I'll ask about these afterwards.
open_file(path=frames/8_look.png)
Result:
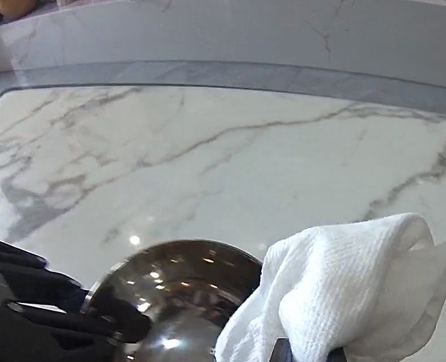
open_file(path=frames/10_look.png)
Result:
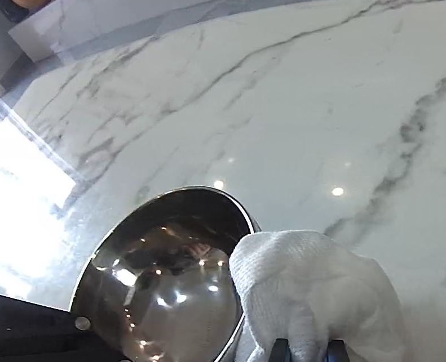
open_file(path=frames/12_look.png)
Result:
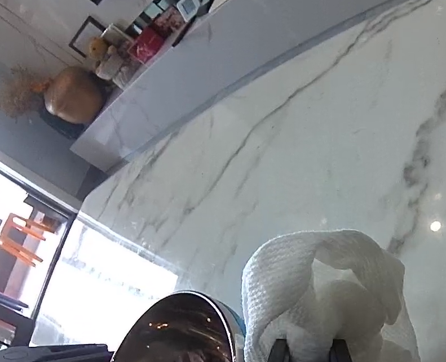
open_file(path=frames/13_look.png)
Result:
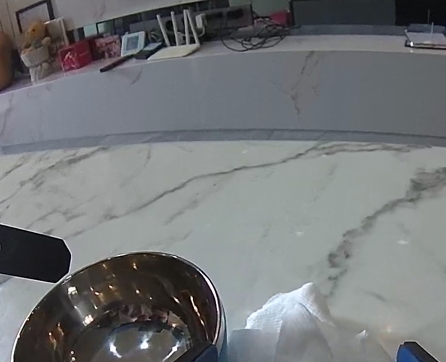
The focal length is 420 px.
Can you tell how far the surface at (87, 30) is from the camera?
around 78.4 inches
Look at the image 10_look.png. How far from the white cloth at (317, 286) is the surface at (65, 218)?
around 14.2 inches
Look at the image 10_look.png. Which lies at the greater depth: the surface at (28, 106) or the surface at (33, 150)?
the surface at (28, 106)
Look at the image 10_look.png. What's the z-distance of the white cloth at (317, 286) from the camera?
around 5.4 inches
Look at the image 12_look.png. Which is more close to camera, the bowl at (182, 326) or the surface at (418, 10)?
the bowl at (182, 326)
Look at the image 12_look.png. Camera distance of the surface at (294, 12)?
around 56.1 inches
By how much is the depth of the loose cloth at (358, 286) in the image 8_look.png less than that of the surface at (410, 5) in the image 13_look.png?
52.8 inches
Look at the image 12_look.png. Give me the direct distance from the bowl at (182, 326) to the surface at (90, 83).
around 94.7 inches
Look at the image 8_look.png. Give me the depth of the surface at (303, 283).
around 5.2 inches
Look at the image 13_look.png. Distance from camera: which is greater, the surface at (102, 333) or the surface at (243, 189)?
the surface at (243, 189)
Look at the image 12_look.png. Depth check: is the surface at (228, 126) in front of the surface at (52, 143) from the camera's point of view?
yep
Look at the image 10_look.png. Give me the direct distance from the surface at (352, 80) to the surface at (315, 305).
around 10.4 inches
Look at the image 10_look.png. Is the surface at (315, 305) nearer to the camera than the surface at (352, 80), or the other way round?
the surface at (315, 305)
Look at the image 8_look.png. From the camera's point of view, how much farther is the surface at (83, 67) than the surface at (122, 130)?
around 57.2 inches
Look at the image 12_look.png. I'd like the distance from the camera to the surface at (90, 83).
around 94.1 inches
